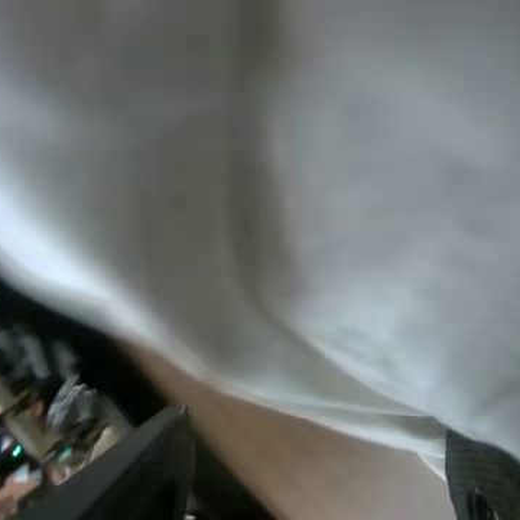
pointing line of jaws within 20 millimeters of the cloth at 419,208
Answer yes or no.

No.

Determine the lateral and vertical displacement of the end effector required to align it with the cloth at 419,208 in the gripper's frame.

17 millimeters to the right / 45 millimeters up.

